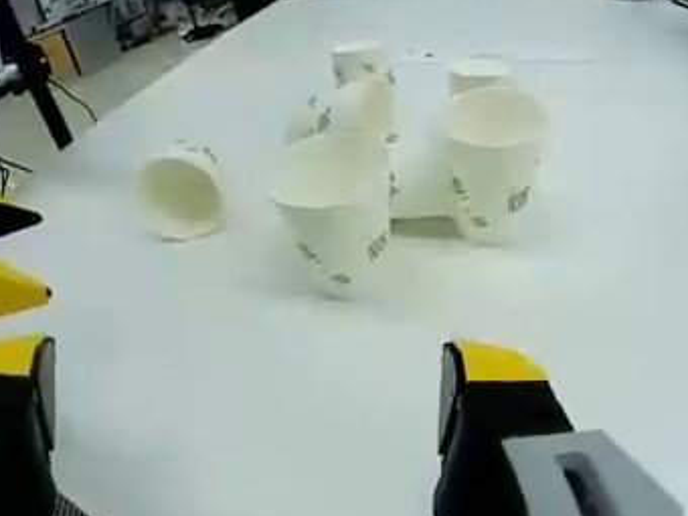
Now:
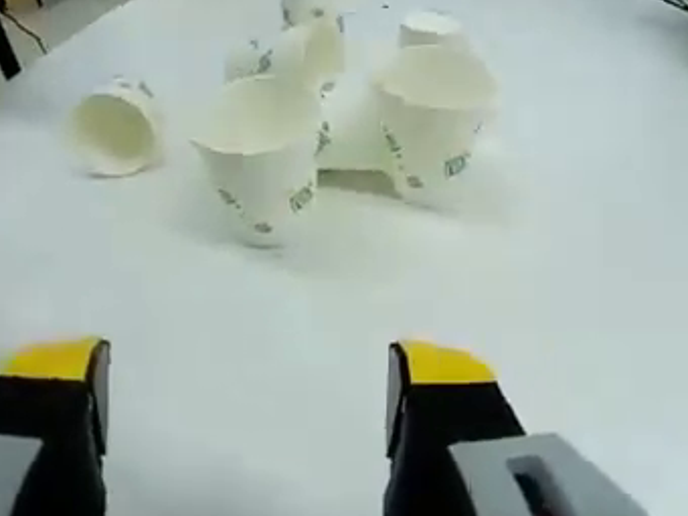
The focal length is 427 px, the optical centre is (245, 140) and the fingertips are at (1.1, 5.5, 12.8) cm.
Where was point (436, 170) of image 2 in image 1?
[501, 208]
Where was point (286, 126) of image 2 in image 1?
[358, 179]
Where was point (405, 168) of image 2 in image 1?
[471, 210]
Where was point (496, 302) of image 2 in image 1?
[567, 327]
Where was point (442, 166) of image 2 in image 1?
[505, 204]
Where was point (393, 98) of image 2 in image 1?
[456, 143]
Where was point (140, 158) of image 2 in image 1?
[209, 220]
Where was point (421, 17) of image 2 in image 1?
[470, 63]
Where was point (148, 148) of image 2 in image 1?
[217, 210]
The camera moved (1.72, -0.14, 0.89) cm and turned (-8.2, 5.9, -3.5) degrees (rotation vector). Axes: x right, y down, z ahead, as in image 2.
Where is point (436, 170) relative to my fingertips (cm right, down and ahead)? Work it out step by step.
Same point in image 1: (501, 208)
Lens distortion: too large to triangulate
Depth ≈ 23.5 cm
Right of the camera ≈ 11.3 cm
Down from the camera ≈ 1.8 cm
Offset = (right, down, depth) − fingertips = (11.3, 1.8, 23.5) − (1.1, 5.5, 12.8) = (10.2, -3.7, 10.7) cm
Would the fingertips close on that exact spot? no
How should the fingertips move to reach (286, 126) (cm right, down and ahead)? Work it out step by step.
Same point in image 1: (358, 179)
Lens distortion: too large to triangulate
Depth ≈ 23.9 cm
Right of the camera = (x − centre x) × depth / focal length = (286 − 245) × 23.9 / 427 = 2.3 cm
Down from the camera = (y − centre y) × depth / focal length = (126 − 140) × 23.9 / 427 = -0.8 cm
Offset = (right, down, depth) − fingertips = (2.3, -0.8, 23.9) − (1.1, 5.5, 12.8) = (1.2, -6.3, 11.1) cm
Would the fingertips close on that exact spot? no
